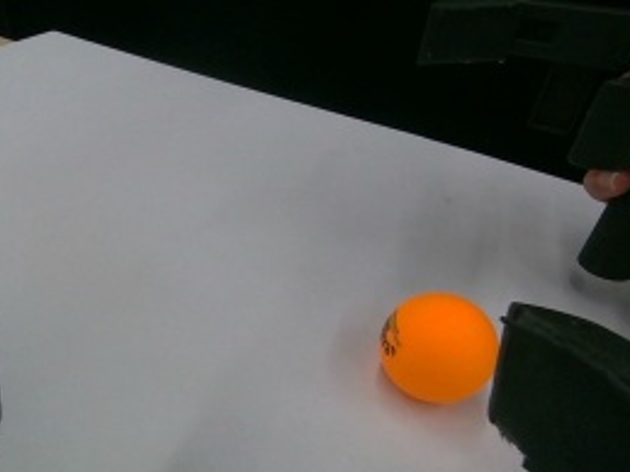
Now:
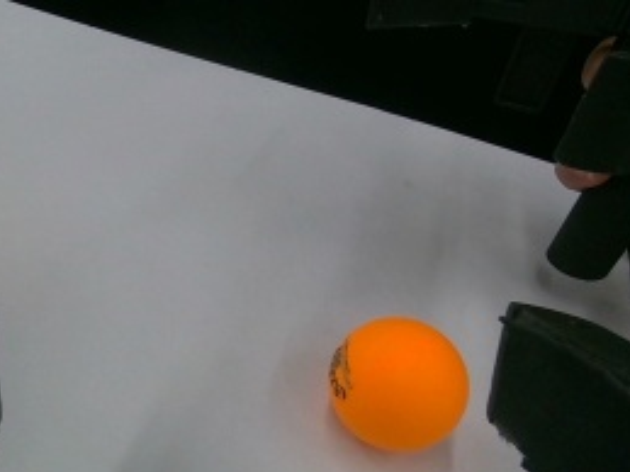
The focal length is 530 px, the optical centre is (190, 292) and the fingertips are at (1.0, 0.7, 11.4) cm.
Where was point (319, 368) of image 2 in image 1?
[371, 341]
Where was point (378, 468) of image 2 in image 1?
[419, 418]
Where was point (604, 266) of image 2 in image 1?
out of view
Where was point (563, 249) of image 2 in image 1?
[592, 253]
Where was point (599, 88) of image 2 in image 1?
[599, 107]
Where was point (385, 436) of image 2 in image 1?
[426, 389]
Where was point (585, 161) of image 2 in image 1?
[593, 162]
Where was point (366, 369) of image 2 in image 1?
[412, 331]
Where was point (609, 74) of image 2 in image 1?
[606, 96]
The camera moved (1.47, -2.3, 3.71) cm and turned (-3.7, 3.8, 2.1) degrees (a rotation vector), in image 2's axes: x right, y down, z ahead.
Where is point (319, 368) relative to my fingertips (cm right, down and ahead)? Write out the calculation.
Same point in image 1: (371, 341)
Lens distortion: small
Corrected for the turn = (371, 341) rotated by (3.7, -3.8, -2.1) degrees = (333, 300)
Shift in y = 300 - 368 = -68 px
Pixels from centre = 300 - 292 = 8 px
Depth = (focal length · move down - pixels from centre · move ahead) / shift = (530 · (-2.3) - 8 · 3.71) / (-68) = (-1219 - 29.68) / (-68) = -1248.68 / (-68) = 18.4 cm
Right of the camera = (x - centre x) · depth / focal length = (319 - 190) · 18.4 / 530 = 4.5 cm
Down from the camera = (y - centre y) · depth / focal length = (368 - 292) · 18.4 / 530 = 2.6 cm
From the fingertips = (right, down, depth) - fingertips = (4.5, 2.6, 18.4) - (1.0, 0.7, 11.4) = (3.5, 1.9, 7.0) cm
Between the fingers? no
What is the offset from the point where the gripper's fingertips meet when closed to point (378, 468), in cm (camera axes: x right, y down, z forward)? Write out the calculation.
Same point in image 1: (419, 418)
Lens distortion: small
Corrected for the turn = (419, 418) rotated by (3.7, -3.8, -2.1) degrees = (379, 372)
Shift in y = 372 - 468 = -96 px
Pixels from centre = 372 - 292 = 80 px
Depth = (focal length · move down - pixels from centre · move ahead) / shift = (530 · (-2.3) - 80 · 3.71) / (-96) = (-1219 - 296.8) / (-96) = -1515.8 / (-96) = 15.8 cm
Right of the camera = (x - centre x) · depth / focal length = (378 - 190) · 15.8 / 530 = 5.6 cm
Down from the camera = (y - centre y) · depth / focal length = (468 - 292) · 15.8 / 530 = 5.2 cm
From the fingertips = (right, down, depth) - fingertips = (5.6, 5.2, 15.8) - (1.0, 0.7, 11.4) = (4.6, 4.5, 4.4) cm
Between the fingers? no
